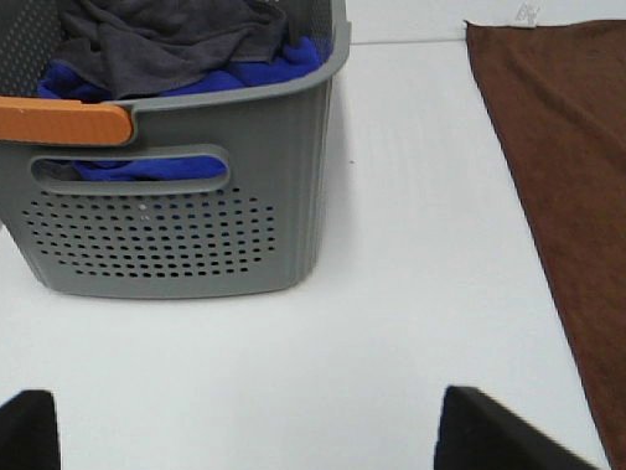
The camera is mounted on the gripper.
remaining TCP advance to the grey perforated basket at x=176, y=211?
Approximately 0.282 m
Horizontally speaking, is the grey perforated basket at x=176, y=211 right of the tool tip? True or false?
False
